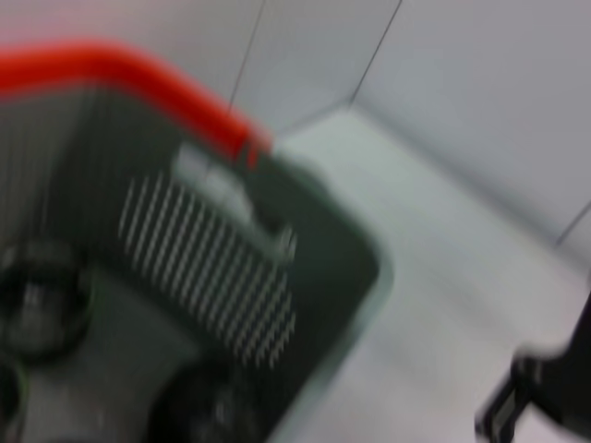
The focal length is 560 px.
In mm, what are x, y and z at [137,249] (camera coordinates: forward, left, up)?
(460, 124, -20)

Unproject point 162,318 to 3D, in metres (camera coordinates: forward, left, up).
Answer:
(0.478, 0.107, -0.080)

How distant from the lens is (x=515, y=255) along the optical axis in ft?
2.71

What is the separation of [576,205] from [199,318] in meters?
0.62

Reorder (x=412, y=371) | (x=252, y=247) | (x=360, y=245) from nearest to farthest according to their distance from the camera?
1. (x=360, y=245)
2. (x=252, y=247)
3. (x=412, y=371)

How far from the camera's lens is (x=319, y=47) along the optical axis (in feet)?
2.29

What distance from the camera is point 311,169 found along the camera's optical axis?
2.555ft

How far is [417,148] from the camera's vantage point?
36.12 inches

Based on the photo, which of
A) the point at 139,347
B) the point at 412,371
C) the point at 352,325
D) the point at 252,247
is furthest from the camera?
the point at 412,371

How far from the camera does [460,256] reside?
766 mm

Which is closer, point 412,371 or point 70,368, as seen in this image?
point 70,368

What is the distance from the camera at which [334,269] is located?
1.220 ft

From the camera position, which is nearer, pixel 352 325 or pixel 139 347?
pixel 352 325

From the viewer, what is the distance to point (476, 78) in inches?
32.73

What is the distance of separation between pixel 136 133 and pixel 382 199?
45.6 centimetres

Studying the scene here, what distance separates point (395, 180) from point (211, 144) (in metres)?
0.51

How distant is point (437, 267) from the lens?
72.4 centimetres

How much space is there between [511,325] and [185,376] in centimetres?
46.3

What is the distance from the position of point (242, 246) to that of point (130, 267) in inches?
4.58

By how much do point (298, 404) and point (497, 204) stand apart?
0.68m

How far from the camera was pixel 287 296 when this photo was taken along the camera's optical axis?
40.3 centimetres

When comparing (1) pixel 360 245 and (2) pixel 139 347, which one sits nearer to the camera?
(1) pixel 360 245

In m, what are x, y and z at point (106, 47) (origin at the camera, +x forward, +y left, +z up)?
(0.383, 0.123, 0.120)
